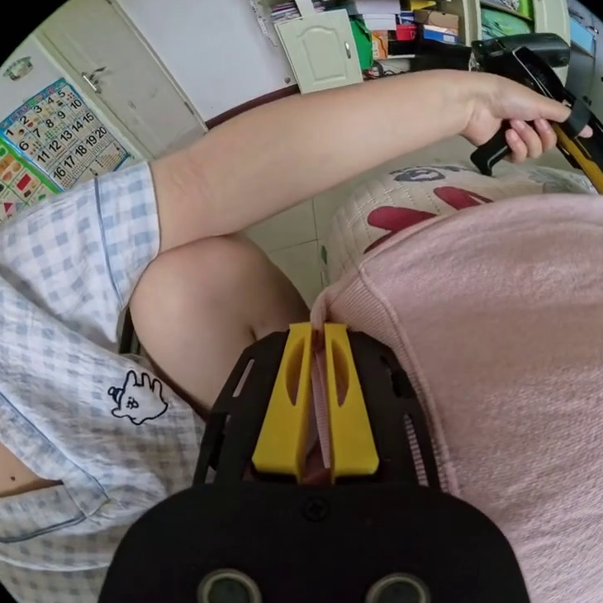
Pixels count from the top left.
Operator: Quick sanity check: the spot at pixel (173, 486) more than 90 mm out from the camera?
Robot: Yep.
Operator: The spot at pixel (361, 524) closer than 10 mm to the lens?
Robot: Nope.
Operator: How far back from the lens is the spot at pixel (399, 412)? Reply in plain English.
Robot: I'd estimate 67 mm.
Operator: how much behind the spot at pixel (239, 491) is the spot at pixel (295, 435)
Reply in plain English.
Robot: About 20 mm further away.
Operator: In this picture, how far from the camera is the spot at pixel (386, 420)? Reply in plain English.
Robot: It's 65 mm away.
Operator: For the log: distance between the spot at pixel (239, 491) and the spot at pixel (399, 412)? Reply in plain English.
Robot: It comes to 54 mm.
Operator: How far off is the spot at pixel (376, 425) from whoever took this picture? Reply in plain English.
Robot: It's roughly 63 mm from the lens.
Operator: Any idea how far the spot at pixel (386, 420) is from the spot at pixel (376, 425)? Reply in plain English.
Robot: Straight line: 4 mm.
